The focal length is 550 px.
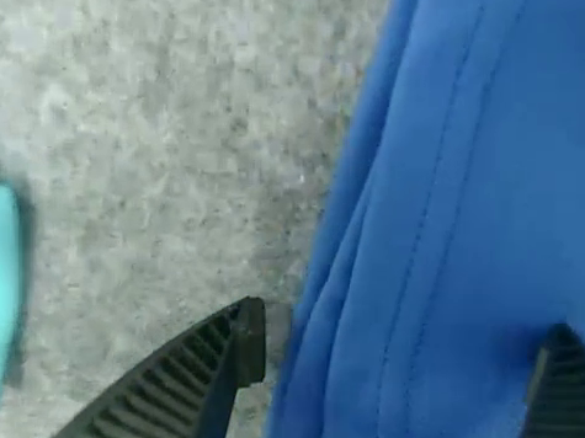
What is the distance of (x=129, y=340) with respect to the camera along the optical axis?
130 millimetres

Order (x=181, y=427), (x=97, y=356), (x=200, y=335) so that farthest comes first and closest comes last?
(x=97, y=356)
(x=200, y=335)
(x=181, y=427)

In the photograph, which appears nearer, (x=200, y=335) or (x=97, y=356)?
(x=200, y=335)

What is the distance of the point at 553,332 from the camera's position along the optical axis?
0.358ft

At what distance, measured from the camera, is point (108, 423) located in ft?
0.29

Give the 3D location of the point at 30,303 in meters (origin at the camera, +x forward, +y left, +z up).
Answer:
(0.130, 0.061, -0.020)

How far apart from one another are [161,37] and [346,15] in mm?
36

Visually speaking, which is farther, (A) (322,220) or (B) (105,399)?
(A) (322,220)

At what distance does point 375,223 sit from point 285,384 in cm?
4.3

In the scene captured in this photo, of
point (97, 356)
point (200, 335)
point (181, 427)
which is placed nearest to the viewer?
point (181, 427)

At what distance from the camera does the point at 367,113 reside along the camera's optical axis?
107mm

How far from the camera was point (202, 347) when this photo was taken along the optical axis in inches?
4.26

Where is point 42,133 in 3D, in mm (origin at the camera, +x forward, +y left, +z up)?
(118, 52, 18)

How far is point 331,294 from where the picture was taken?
115mm

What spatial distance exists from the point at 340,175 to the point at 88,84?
0.178 ft

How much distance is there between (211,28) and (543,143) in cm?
6.7

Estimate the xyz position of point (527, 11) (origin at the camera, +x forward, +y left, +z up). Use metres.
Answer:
(0.097, -0.041, 0.036)

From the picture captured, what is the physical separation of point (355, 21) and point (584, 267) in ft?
0.21

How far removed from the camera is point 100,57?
11.2cm

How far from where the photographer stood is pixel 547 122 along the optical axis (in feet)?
0.33

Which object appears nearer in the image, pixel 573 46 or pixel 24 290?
pixel 573 46

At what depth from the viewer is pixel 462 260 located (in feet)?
0.36
